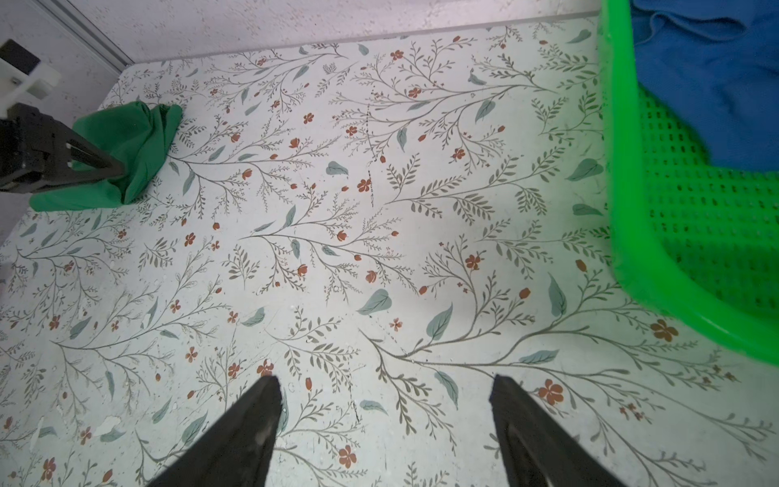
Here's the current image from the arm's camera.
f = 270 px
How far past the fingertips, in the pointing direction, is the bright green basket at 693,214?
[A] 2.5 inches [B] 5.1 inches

[B]

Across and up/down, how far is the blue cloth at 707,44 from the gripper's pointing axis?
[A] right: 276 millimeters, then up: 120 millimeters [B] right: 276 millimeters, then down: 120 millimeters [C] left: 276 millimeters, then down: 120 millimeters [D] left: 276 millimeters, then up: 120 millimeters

[A]

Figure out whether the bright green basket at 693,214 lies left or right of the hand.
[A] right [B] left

[A]

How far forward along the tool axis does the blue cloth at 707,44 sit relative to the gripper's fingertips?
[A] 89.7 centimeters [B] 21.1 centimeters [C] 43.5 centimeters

[B]

